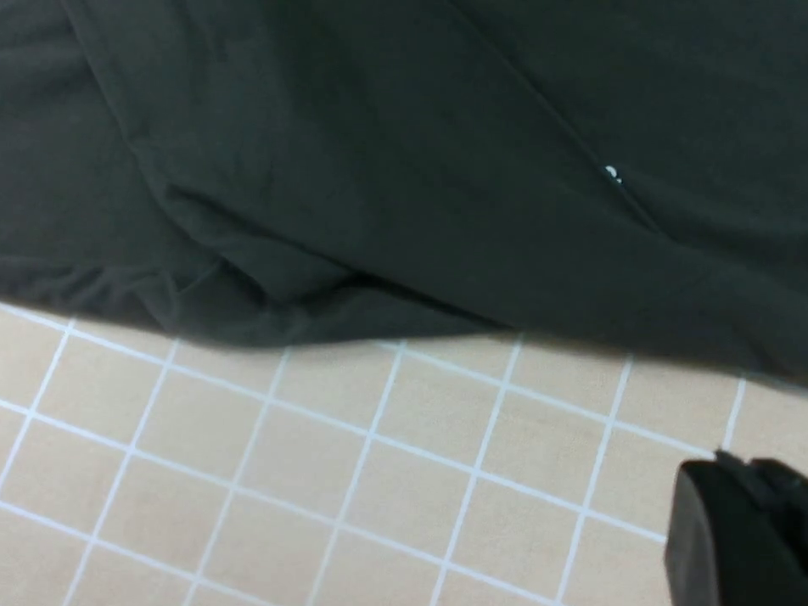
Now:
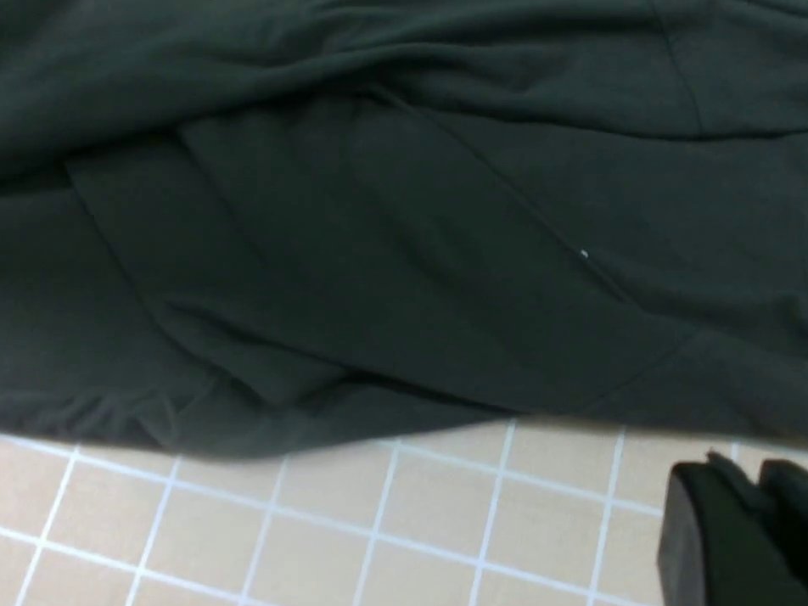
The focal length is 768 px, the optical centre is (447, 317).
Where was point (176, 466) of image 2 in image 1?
[173, 349]
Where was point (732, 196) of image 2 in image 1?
[774, 124]
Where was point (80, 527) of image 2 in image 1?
[71, 402]
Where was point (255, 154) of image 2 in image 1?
[276, 32]
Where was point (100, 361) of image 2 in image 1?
[100, 236]
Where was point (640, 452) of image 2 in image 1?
[646, 379]
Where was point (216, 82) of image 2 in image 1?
out of view
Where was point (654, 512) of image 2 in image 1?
[655, 440]
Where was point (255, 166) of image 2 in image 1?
[275, 45]
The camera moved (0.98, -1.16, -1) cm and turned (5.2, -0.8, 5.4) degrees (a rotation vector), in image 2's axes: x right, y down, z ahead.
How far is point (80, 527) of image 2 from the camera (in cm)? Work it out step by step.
In image 1: (71, 402)
Lens distortion: small
Without the rotation = (71, 402) rotated by (-5.2, 0.8, -5.4) degrees = (91, 508)
Shift in y = 508 - 527 = -19 px
Pixels from centre = 508 - 317 = 191 px
Depth = (focal length * move down - pixels from centre * move ahead) / shift = (768 * (-1.16) - 191 * (-1)) / (-19) = (-890.88 - (-191)) / (-19) = -699.88 / (-19) = 36.8 cm
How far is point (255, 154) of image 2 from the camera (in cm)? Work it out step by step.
In image 1: (276, 32)
Lens distortion: small
Without the rotation = (276, 32) rotated by (-5.2, 0.8, -5.4) degrees = (270, 126)
Shift in y = 126 - 154 = -28 px
Pixels from centre = 126 - 317 = -191 px
Depth = (focal length * move down - pixels from centre * move ahead) / shift = (768 * (-1.16) - (-191) * (-1)) / (-28) = (-890.88 - 191) / (-28) = -1081.88 / (-28) = 38.6 cm
